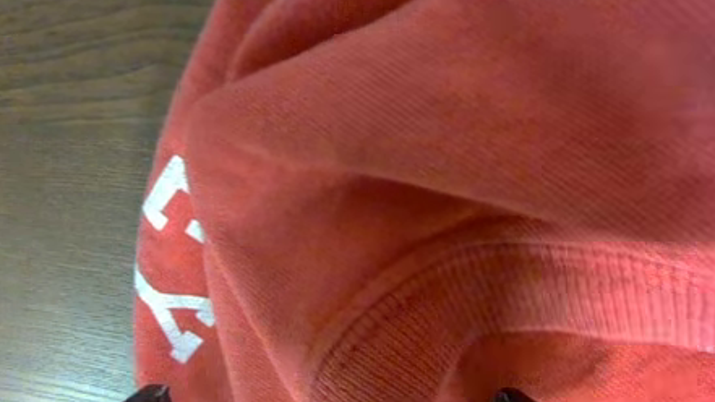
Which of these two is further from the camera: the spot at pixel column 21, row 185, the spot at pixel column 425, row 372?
spot at pixel column 21, row 185

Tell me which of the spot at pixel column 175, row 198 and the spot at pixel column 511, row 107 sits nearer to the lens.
spot at pixel column 511, row 107

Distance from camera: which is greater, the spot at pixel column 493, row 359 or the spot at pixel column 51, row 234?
spot at pixel column 51, row 234

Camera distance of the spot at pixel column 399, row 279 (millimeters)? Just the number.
97

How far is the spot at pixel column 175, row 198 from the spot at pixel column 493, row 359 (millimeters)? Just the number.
88

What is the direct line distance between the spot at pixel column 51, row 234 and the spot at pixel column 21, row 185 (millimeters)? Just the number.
23

